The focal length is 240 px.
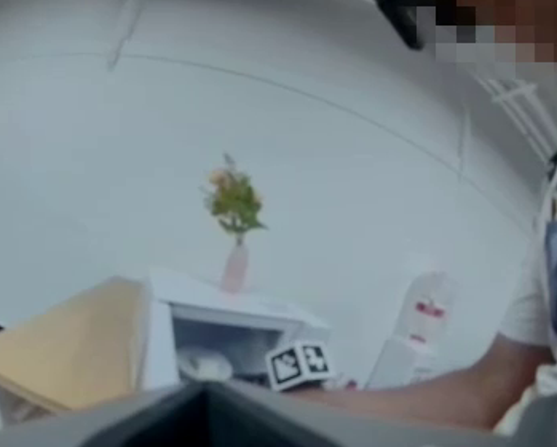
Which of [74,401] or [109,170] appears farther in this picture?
[109,170]

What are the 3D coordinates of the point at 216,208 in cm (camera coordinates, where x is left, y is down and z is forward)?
(14.6, -3.9, 56.8)

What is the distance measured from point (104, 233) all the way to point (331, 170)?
4.541 feet

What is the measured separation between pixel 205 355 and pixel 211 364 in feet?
0.150

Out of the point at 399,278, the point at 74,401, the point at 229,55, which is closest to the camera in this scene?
the point at 74,401

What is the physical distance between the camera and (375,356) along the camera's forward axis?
1538mm

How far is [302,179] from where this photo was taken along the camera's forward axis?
1.455 metres

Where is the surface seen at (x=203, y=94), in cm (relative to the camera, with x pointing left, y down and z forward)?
(40.4, -78.6, 134.8)

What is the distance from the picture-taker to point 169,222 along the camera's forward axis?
1.226m

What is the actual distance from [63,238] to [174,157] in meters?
0.835

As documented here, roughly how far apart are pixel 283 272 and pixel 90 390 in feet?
3.739

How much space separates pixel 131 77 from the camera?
1.239 meters

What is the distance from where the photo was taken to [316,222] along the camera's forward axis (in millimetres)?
1456

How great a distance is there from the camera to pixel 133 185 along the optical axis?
118.6cm

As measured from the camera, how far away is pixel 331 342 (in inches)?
56.81

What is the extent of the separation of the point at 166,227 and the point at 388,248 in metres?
1.375

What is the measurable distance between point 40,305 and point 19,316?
224 millimetres

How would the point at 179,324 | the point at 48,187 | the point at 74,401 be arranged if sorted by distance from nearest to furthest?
the point at 74,401
the point at 179,324
the point at 48,187

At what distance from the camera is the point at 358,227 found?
153.3 cm

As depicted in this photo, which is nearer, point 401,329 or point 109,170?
point 109,170

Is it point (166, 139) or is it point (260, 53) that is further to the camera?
point (260, 53)

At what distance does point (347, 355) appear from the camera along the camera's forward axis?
4.835 feet

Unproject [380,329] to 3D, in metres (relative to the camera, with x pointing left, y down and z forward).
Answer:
(-0.716, 0.677, 1.553)
